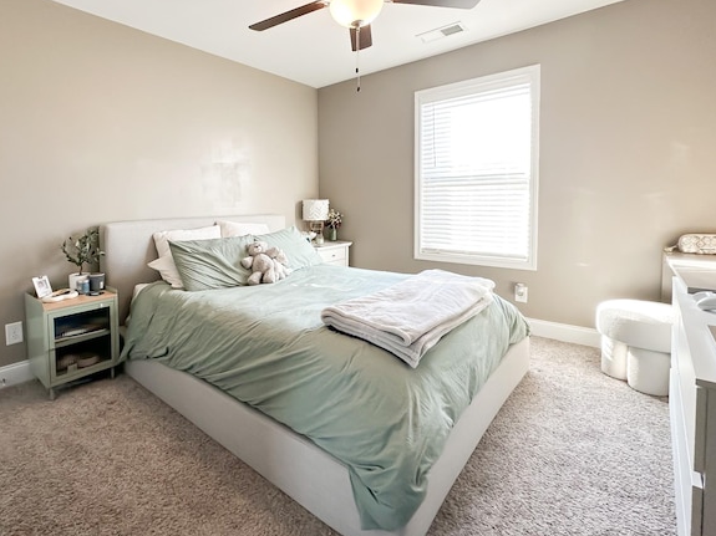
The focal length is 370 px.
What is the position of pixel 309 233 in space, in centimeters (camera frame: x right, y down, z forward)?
(-59, -42, 449)

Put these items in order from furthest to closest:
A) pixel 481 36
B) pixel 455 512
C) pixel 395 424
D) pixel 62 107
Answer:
pixel 481 36 > pixel 62 107 > pixel 455 512 > pixel 395 424

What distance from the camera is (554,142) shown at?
309cm

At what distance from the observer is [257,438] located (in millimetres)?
1667

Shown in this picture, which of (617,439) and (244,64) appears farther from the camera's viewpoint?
(244,64)

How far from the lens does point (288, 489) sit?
5.11 feet

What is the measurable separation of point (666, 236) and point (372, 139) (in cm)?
277

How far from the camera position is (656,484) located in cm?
164

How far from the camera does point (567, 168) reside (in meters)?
3.06

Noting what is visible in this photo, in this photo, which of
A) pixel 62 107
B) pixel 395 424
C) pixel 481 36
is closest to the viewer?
pixel 395 424

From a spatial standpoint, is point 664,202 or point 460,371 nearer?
point 460,371

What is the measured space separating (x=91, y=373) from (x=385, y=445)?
2291 millimetres

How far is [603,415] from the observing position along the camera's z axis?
85.2 inches

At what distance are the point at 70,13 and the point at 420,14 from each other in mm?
2519

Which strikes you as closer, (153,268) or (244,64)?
(153,268)

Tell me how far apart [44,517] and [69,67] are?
2810mm

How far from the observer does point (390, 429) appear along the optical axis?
1241mm

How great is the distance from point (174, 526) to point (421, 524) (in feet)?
3.08

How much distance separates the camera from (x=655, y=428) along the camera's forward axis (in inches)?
80.0

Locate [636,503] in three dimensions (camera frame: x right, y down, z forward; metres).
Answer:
(1.14, 0.96, 1.54)

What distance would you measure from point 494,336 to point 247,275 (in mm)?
1730

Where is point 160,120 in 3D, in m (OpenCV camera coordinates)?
(-1.69, -1.26, 3.13)

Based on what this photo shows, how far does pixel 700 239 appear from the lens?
2.50m
